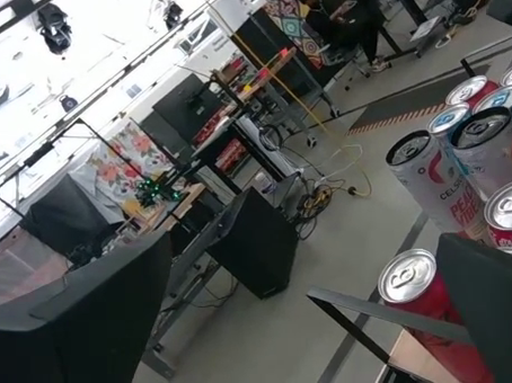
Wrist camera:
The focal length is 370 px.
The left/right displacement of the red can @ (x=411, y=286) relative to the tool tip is 100 mm right.
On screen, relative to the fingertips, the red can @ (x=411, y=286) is lower.
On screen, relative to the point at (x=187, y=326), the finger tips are higher.
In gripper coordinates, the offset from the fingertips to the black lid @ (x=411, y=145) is 138 mm right, 40 mm down and 286 mm forward.
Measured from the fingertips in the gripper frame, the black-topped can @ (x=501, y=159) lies 188 mm right, 32 mm down and 207 mm forward.
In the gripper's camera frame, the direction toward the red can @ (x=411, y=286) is down.
